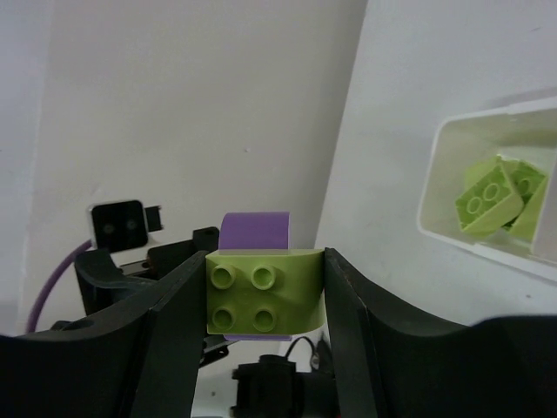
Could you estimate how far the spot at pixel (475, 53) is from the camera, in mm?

About 342 mm

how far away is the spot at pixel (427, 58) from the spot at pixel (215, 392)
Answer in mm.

About 510 mm

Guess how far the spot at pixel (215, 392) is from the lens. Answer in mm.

About 459 mm

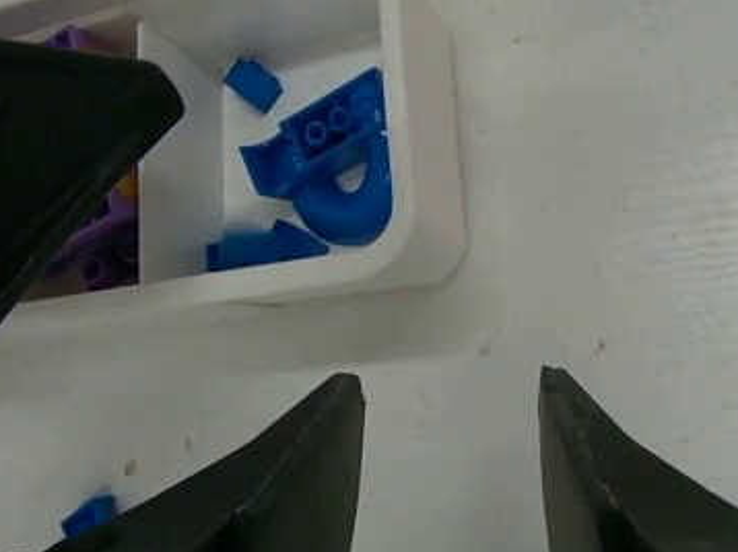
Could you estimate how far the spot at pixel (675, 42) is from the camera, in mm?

About 213 mm

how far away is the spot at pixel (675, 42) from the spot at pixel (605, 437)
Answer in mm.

About 147 mm

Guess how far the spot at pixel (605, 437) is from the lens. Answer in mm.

About 104 mm

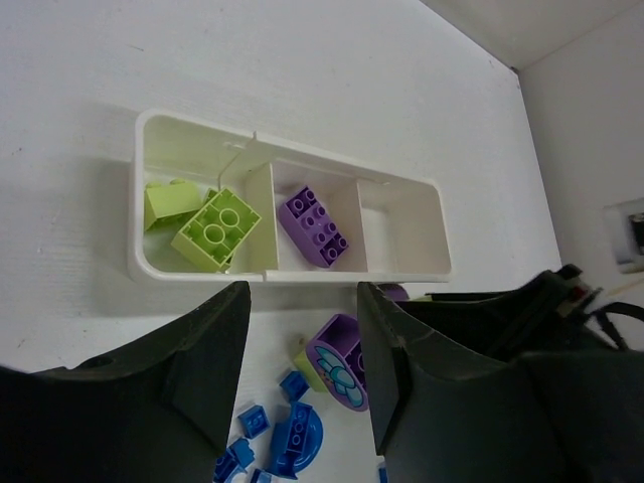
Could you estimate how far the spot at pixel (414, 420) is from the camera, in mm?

About 69 mm

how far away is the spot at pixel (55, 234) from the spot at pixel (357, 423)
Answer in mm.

About 260 mm

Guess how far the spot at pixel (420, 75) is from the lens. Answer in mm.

About 528 mm

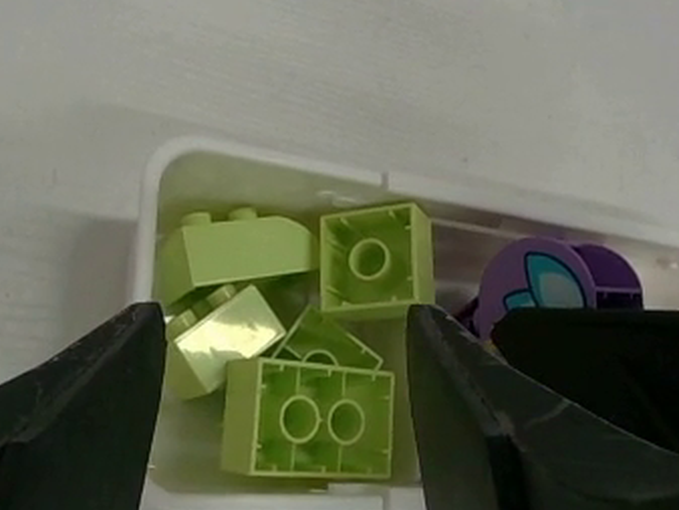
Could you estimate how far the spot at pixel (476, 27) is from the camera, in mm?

About 354 mm

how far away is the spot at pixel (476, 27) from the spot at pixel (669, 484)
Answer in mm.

About 315 mm

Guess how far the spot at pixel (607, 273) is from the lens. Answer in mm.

About 245 mm

